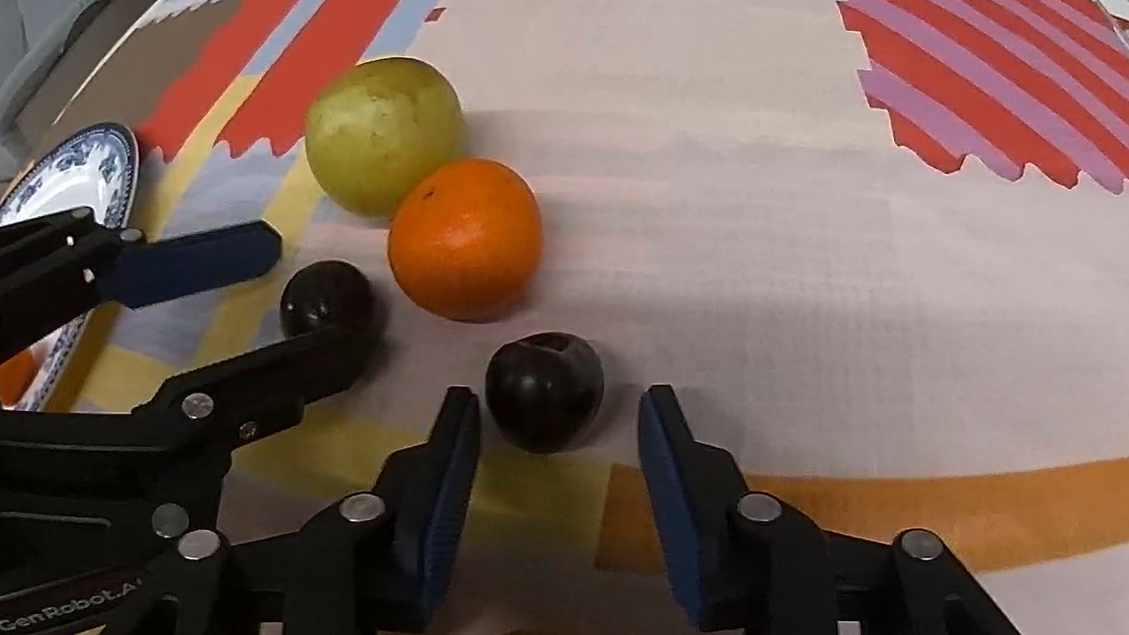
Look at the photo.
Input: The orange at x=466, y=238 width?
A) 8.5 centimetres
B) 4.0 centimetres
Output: B)
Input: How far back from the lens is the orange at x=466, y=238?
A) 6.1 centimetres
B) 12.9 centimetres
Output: B)
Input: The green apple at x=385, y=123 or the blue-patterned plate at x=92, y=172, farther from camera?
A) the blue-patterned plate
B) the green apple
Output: A)
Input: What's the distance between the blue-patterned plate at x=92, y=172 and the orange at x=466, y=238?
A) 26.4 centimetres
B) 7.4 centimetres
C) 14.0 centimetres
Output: A)
